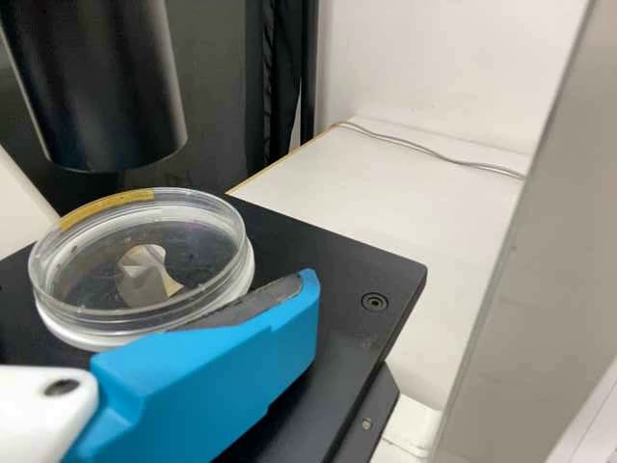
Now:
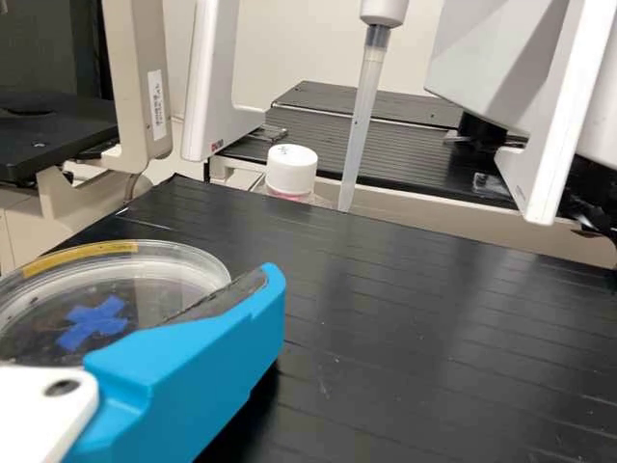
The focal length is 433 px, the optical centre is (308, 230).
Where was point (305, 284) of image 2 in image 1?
out of view
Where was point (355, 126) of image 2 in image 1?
out of view
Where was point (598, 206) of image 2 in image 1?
out of view
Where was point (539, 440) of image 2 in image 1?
out of view
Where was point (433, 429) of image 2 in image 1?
out of view
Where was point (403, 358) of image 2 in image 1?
out of view
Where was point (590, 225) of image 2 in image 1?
out of view
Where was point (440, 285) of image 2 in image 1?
out of view
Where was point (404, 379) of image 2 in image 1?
out of view
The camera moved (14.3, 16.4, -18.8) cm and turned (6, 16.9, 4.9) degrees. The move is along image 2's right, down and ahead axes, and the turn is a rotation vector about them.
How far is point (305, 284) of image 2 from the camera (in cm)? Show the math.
In image 1: out of view, so can't triangulate
Depth by eye ≈ 22.4 cm
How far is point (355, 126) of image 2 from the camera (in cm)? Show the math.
In image 1: out of view, so can't triangulate
Depth by eye ≈ 33.4 cm
